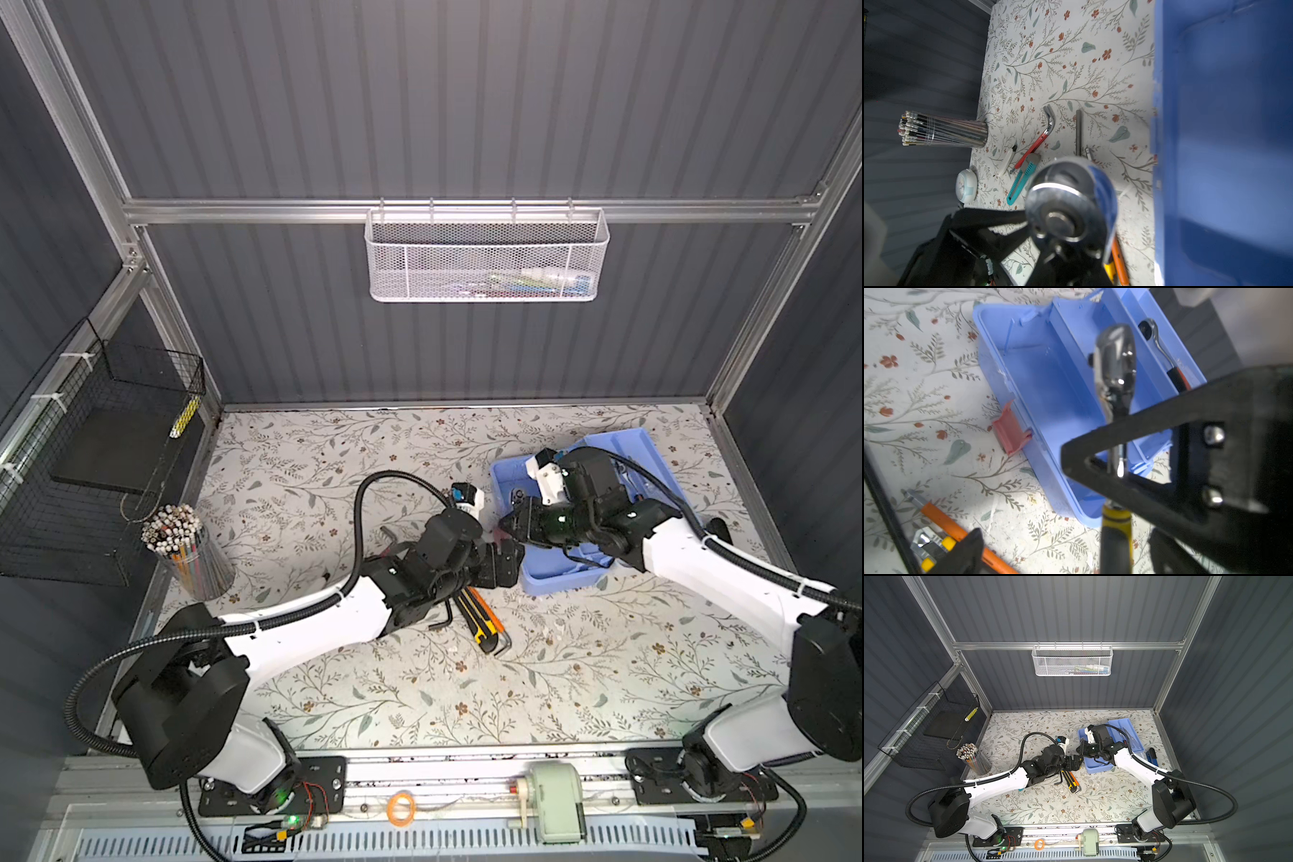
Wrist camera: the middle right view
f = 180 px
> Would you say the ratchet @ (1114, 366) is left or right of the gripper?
right
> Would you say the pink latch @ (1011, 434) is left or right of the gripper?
left
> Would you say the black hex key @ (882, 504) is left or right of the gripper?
left
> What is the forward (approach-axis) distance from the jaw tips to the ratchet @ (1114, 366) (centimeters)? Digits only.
2.7
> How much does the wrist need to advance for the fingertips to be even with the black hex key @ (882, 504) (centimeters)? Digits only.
6.0
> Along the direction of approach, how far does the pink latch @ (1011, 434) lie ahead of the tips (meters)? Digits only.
0.141
